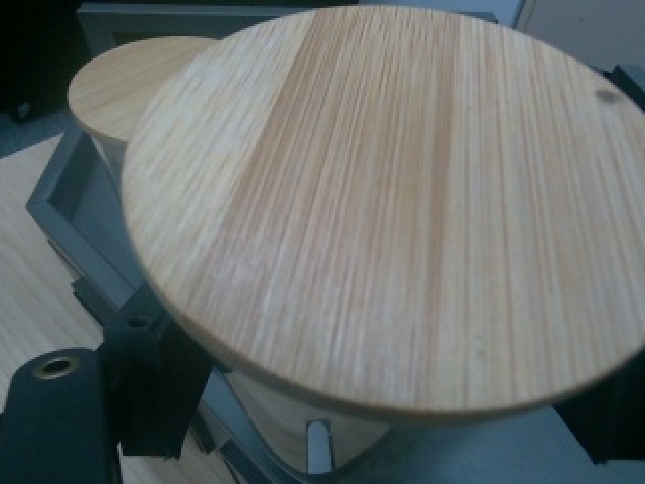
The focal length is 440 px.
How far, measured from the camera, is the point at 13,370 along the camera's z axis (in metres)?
0.277

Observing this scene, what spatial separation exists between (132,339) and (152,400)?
0.011 meters

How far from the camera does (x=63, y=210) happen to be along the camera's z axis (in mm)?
199

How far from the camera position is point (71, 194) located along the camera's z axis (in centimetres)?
20.7

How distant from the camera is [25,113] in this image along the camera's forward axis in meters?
1.452

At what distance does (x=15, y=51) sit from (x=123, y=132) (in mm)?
1585

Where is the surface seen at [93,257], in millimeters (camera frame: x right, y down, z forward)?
(-93, 6, 179)

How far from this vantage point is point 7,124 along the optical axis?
1433 millimetres

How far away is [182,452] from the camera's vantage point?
24.4 cm

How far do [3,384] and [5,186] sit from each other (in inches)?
7.90

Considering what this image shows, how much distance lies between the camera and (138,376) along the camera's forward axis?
0.231 feet

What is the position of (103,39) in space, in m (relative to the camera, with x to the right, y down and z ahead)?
(-0.122, -0.113, 0.243)

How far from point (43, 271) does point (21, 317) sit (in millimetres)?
41

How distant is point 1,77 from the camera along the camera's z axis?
1328 millimetres

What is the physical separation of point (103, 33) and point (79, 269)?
14.1 centimetres

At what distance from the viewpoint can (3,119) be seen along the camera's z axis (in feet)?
4.743

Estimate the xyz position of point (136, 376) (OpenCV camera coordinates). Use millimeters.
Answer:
(-30, 22, 70)
